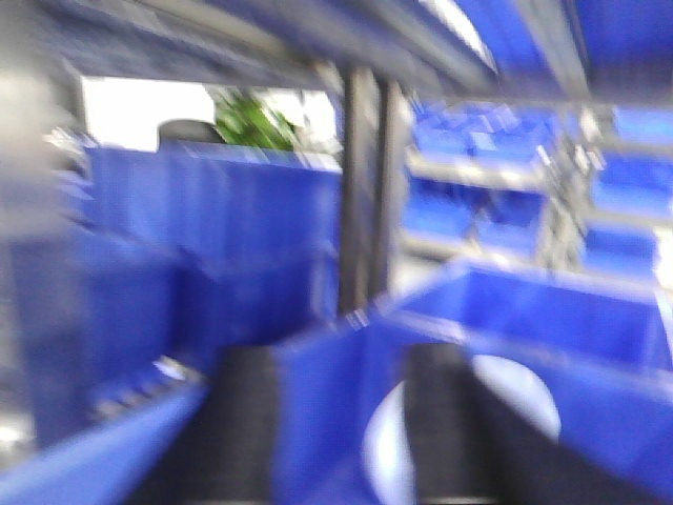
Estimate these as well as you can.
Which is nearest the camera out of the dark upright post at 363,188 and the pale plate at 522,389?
pale plate

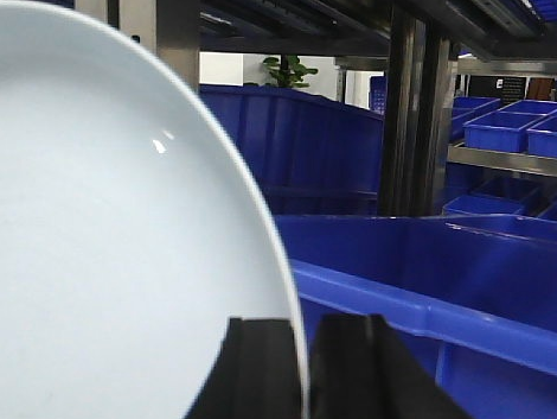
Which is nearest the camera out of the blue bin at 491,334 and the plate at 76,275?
plate

